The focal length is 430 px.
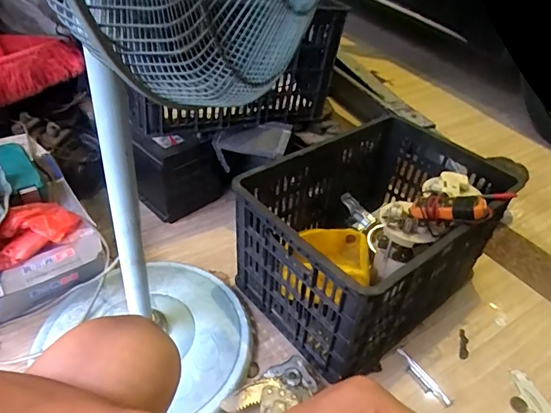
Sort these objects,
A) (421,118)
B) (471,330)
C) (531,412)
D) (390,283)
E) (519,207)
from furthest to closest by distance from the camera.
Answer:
(421,118)
(519,207)
(471,330)
(531,412)
(390,283)

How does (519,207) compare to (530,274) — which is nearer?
(530,274)

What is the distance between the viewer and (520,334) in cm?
87.5

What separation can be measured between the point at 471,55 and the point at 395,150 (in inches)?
39.65

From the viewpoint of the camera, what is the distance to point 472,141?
1465mm

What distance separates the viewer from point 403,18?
1774 millimetres

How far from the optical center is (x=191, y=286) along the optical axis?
2.816 feet

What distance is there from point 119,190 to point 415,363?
24.00 inches

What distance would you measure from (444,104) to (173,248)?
1233 millimetres

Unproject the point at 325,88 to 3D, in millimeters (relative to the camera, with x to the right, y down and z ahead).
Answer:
(119, -284, 1038)

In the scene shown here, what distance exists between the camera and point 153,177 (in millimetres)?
985

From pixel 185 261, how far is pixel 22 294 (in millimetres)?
318

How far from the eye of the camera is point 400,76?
1.845m

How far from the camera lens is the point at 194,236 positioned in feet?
3.363

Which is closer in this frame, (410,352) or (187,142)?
(410,352)

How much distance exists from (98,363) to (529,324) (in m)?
0.886

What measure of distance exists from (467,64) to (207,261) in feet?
4.568

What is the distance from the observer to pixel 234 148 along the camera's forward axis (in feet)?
3.134

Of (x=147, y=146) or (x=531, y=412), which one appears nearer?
(x=531, y=412)

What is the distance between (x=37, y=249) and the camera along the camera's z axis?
2.540 ft

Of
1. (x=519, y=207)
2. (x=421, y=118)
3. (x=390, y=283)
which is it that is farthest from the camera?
(x=421, y=118)

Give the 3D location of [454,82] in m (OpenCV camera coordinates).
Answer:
(0.728, -0.505, 1.756)

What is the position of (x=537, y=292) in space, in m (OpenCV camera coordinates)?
(0.585, 0.193, 0.963)
